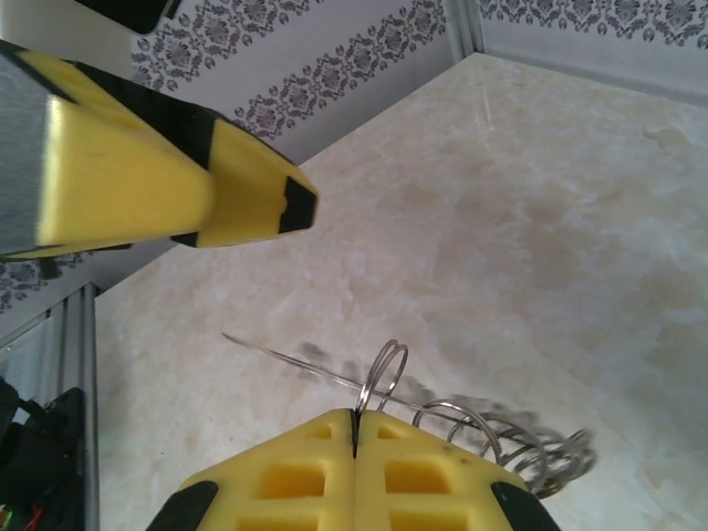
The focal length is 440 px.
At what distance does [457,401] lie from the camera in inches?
13.19

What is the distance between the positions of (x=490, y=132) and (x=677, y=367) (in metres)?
0.352

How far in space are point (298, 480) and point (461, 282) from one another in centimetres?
35.5

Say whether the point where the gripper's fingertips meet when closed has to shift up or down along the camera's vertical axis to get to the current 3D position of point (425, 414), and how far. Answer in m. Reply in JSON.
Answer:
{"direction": "down", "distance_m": 0.076}

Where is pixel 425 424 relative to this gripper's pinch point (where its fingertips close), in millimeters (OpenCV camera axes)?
(54, 83, 239)

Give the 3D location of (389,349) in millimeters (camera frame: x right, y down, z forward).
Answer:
(31, 69, 384)

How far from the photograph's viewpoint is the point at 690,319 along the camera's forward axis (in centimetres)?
31.0

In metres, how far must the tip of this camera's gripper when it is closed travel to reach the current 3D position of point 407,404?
0.263

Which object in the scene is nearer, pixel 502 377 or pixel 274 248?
pixel 502 377

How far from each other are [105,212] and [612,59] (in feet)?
2.078

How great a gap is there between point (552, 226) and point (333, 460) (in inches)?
15.71

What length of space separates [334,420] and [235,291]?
0.461m

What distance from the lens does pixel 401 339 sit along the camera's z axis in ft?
1.284

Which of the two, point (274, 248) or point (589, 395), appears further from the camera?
point (274, 248)

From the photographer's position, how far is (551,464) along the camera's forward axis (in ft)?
0.929

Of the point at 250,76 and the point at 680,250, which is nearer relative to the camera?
the point at 680,250

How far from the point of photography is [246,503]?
5.9 centimetres

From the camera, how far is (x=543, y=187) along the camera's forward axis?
450 millimetres

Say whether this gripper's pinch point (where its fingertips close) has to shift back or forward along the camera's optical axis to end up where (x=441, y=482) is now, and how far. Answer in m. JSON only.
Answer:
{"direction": "back", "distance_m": 0.023}

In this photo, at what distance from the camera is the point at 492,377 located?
33.6 centimetres

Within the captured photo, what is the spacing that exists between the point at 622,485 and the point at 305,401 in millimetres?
240

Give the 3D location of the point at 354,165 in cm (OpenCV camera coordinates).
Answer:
(0.0, -14.7, 60.9)

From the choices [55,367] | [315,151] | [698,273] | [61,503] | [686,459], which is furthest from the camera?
[315,151]

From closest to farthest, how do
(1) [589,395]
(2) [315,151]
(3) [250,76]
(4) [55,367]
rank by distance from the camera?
1. (1) [589,395]
2. (4) [55,367]
3. (3) [250,76]
4. (2) [315,151]

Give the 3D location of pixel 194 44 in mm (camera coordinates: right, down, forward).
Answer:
(-210, -296, 567)

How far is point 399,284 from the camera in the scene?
17.10 inches

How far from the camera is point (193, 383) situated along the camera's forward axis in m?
0.448
